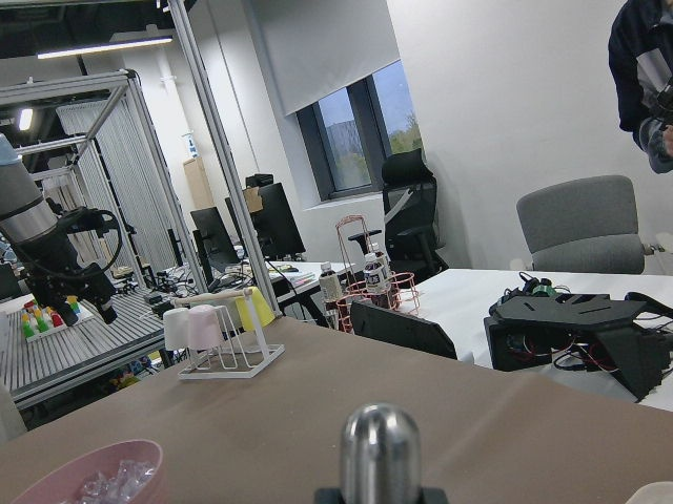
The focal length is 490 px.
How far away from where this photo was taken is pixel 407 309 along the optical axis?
4.797 ft

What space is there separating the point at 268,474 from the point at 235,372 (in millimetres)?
428

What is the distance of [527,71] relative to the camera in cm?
251.3

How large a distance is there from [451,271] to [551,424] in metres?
1.159

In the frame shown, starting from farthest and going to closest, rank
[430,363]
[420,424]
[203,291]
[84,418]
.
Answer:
1. [203,291]
2. [84,418]
3. [430,363]
4. [420,424]

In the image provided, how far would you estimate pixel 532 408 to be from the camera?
0.645 meters

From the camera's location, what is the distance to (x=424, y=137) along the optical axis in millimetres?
3216

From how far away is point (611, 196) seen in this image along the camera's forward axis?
1.964 meters

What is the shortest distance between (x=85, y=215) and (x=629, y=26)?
4.271 ft

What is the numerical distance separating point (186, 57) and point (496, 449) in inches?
45.88

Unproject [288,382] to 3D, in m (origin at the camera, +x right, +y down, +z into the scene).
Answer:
(-0.096, 0.259, 0.951)

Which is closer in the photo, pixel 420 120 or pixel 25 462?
pixel 25 462

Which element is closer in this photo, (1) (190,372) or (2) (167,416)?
(2) (167,416)

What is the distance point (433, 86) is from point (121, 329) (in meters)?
2.243

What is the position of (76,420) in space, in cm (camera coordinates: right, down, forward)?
(-57.7, 37.6, 107.1)

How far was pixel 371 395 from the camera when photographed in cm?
80.5

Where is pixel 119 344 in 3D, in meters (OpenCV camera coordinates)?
(-0.784, 0.340, 1.745)

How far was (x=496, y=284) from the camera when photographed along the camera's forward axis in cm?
148.4

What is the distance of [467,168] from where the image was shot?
3028mm

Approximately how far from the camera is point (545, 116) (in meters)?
2.520

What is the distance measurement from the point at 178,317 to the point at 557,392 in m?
0.787

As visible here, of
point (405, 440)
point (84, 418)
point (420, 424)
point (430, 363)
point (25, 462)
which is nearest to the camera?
point (405, 440)

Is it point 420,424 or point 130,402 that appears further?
point 130,402
